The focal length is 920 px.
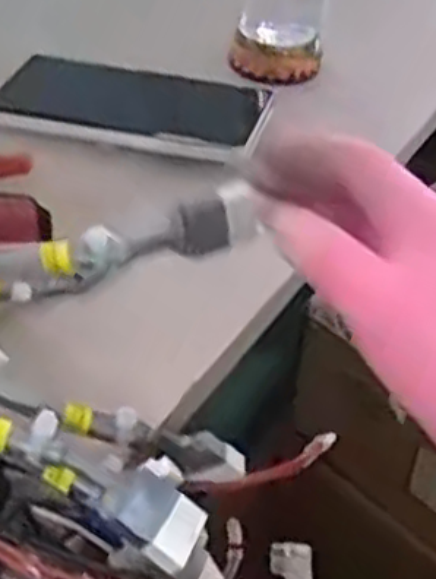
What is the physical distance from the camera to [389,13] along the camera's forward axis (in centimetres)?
165.8

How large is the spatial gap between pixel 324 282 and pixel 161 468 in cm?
9.1

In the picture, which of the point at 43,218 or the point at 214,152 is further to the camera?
the point at 214,152

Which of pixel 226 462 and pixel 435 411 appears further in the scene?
pixel 226 462

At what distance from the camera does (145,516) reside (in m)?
0.33

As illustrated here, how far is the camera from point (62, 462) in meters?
0.33

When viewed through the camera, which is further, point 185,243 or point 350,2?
point 350,2

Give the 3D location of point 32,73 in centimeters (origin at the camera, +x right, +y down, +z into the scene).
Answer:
(-11.6, -13.6, 57.5)

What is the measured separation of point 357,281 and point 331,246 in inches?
0.70

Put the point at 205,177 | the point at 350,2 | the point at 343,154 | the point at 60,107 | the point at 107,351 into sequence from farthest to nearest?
the point at 350,2 > the point at 60,107 > the point at 205,177 > the point at 107,351 > the point at 343,154

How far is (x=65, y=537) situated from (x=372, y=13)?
1482mm

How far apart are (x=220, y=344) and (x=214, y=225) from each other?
0.279ft

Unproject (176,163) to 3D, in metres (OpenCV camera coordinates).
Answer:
(-0.023, -0.070, 0.509)

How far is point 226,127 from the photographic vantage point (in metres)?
0.58

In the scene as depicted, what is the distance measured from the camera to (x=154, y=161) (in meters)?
0.51

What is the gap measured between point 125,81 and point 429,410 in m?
0.33

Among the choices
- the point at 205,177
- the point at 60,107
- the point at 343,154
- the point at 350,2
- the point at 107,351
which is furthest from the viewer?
the point at 350,2

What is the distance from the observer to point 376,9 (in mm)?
1645

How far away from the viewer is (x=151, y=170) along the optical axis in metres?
0.51

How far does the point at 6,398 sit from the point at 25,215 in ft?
0.39

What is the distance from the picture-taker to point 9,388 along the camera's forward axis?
354 mm

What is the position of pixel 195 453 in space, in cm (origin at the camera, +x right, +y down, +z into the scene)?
(-0.9, 6.6, 38.0)

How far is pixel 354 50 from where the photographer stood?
176.2cm
